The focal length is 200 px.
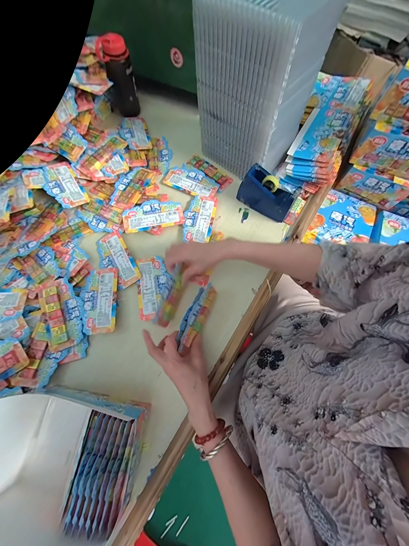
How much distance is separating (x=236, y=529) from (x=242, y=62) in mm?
689

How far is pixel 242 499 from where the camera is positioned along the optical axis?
271 millimetres

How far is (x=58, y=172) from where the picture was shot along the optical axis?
20.81 inches

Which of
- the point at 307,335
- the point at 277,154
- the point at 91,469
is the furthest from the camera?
the point at 277,154

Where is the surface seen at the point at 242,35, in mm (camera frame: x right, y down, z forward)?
(59, -372, 319)

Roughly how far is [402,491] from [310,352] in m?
0.200

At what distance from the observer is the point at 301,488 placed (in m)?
0.190

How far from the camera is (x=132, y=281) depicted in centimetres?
46.4

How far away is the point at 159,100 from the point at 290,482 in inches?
36.54

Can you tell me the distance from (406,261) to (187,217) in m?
0.416

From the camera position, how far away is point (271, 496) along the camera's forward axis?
0.770 ft

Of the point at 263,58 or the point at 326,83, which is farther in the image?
the point at 326,83

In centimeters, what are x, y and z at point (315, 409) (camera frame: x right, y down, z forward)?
(13.3, 16.4, 24.4)

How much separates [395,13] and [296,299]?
178.2 centimetres

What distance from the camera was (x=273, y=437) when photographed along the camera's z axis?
249 mm

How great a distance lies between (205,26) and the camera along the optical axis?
1.123ft

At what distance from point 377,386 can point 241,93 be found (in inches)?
19.62

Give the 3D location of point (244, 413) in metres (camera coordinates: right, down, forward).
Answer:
(0.067, 0.237, 0.344)

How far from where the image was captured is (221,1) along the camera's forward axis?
12.00 inches

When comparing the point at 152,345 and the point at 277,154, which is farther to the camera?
the point at 277,154

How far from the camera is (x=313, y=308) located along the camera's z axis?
0.492 m

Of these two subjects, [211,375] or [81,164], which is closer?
[211,375]

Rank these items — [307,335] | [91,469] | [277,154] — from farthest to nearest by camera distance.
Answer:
1. [277,154]
2. [307,335]
3. [91,469]
